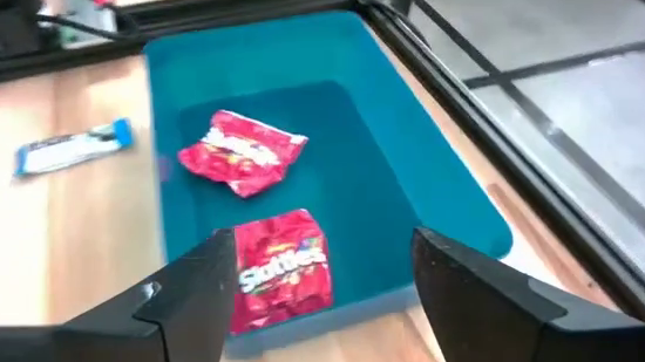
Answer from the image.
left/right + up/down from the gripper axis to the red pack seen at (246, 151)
Left 5.2 cm, down 2.7 cm.
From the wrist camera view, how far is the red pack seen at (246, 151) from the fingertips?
About 20.3 cm.
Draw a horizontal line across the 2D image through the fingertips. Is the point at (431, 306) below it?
Yes.
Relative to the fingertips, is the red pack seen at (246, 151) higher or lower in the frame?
Higher.
